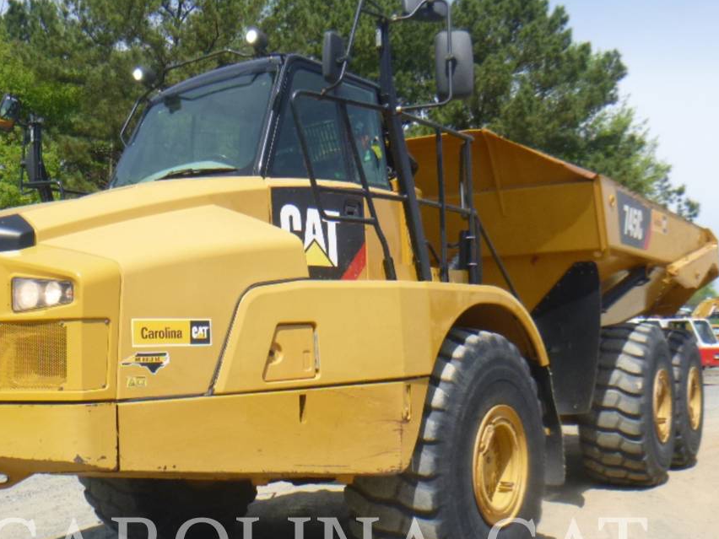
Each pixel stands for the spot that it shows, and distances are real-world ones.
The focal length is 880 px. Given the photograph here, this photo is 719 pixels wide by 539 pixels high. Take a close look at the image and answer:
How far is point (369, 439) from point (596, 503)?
3225 millimetres

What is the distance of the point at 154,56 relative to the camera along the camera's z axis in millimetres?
20595

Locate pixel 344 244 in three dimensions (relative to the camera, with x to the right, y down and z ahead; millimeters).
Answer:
(-71, -116, 4115)

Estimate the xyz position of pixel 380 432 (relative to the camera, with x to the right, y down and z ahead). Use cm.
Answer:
(8, 67, 362)

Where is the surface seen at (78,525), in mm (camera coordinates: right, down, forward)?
(-1890, 1728, 5769)

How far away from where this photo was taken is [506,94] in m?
26.2

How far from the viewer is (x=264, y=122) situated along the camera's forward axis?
13.4ft

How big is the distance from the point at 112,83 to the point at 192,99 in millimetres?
17076

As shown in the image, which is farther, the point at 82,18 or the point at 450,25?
the point at 82,18

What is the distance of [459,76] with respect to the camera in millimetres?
4125

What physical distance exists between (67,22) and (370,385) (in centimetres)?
2256

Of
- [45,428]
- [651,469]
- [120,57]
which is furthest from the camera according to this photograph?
[120,57]

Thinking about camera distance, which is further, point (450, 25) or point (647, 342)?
point (647, 342)

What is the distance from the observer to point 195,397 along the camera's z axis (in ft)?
10.1

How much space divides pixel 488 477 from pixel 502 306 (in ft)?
2.92

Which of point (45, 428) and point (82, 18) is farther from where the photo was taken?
point (82, 18)

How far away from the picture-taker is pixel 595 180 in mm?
6157

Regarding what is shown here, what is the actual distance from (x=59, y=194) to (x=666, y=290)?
590 cm

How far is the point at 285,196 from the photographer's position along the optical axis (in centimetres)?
391

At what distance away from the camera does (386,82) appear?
4.34 m

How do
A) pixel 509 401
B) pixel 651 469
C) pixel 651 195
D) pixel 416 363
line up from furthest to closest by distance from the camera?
pixel 651 195 > pixel 651 469 > pixel 509 401 > pixel 416 363

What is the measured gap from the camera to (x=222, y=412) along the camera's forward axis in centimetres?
314

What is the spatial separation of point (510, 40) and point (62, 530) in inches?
975
